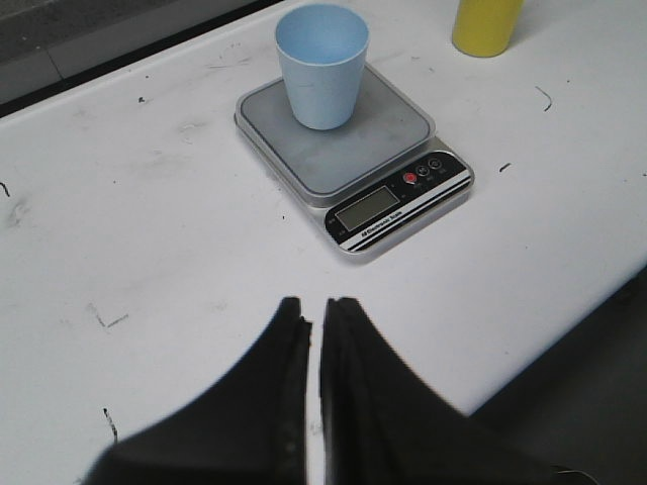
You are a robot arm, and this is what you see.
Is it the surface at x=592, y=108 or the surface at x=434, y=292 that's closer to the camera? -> surface at x=434, y=292
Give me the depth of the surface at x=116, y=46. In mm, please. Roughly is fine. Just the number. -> 541
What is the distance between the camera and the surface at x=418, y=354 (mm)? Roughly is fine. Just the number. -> 371
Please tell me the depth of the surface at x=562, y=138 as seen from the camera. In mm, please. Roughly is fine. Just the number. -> 491
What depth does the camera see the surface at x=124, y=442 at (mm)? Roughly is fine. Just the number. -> 60
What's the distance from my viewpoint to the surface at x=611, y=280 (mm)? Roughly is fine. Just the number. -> 405
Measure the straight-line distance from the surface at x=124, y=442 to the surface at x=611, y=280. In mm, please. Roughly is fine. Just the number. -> 430
